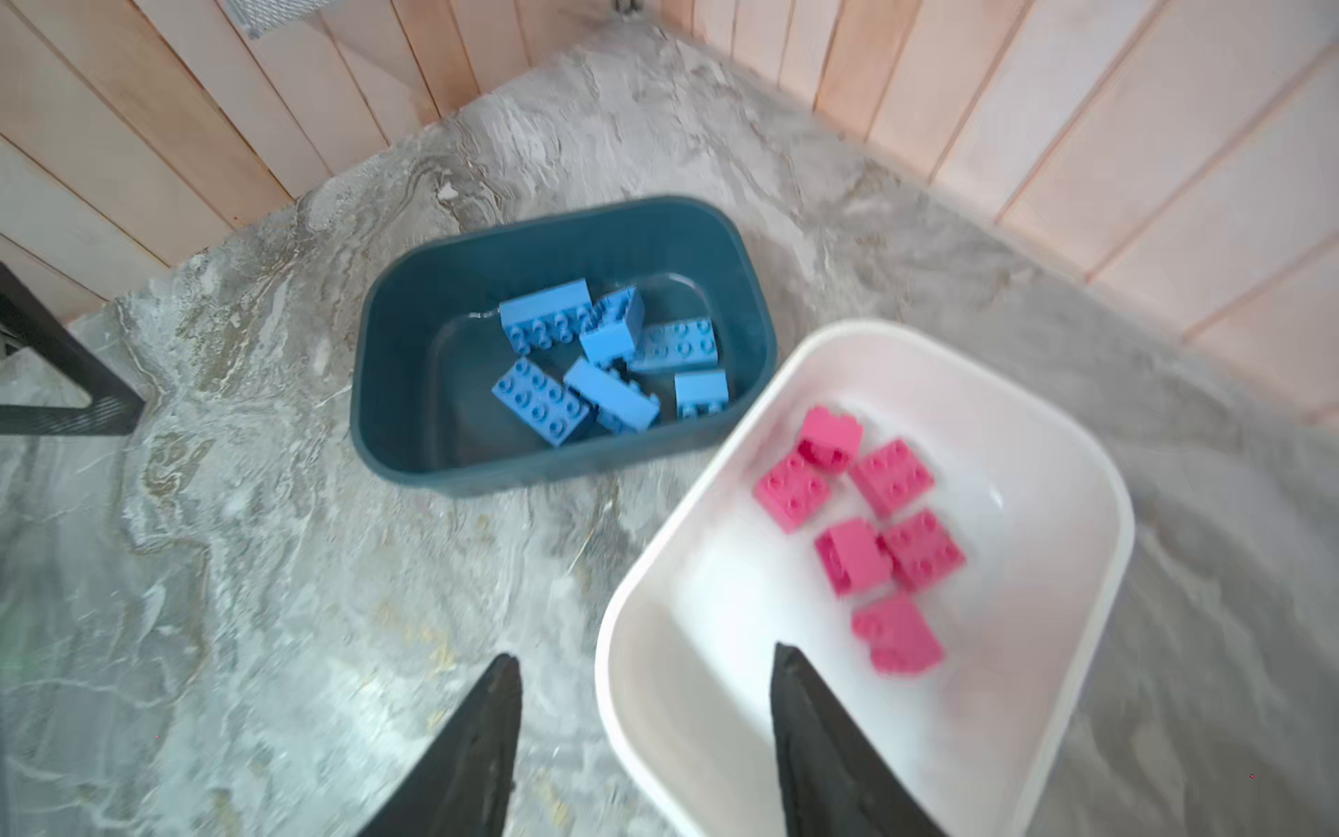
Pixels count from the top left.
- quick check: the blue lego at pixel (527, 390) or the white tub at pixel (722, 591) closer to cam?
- The white tub.
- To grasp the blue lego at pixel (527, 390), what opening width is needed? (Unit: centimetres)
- Approximately 3 centimetres.
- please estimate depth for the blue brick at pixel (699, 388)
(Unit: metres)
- Approximately 0.29 metres.
